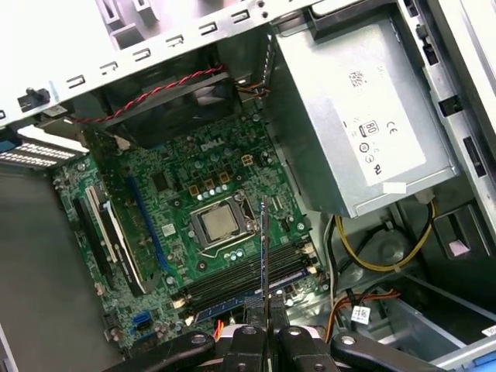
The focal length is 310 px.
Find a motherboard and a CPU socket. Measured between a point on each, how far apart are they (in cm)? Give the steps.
Motherboard: pixel (164, 217), depth ≈ 34.2 cm
CPU socket: pixel (225, 222), depth ≈ 33.8 cm
Difference across the image ≈ 6.8 cm
Depth difference = 34.2 − 33.8 = 0.4 cm
Total distance = √(difference across the image² + depth difference²) = √(6.8² + 0.4²) = 6.8 cm
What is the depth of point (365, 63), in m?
0.206
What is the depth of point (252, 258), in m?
0.338
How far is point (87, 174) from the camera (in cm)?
34.3
